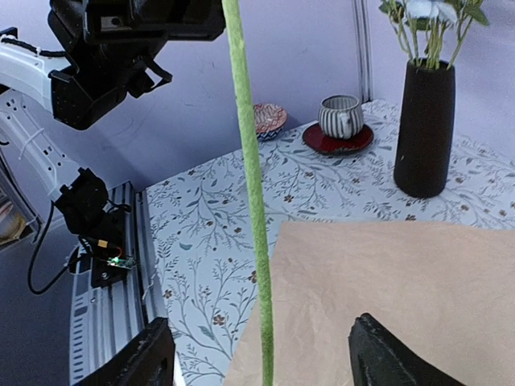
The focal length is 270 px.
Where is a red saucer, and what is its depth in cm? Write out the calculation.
Pixel: (326, 145)
Endpoints: (302, 138), (372, 140)
Apparent size = sqrt((372 - 302)**2 + (140 - 138)**2) = 70 px
Actual size ~ 15.1 cm
Depth = focal length * actual size / apparent size = 270 * 15.1 / 70 = 58.2 cm
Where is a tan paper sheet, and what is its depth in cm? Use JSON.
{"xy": [435, 281], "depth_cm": 28.1}
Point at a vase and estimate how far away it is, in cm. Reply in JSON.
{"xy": [424, 144], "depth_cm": 34.2}
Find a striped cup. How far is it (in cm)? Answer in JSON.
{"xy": [340, 114], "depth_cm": 52.1}
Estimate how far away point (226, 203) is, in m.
0.496
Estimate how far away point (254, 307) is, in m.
0.314
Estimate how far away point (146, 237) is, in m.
0.464
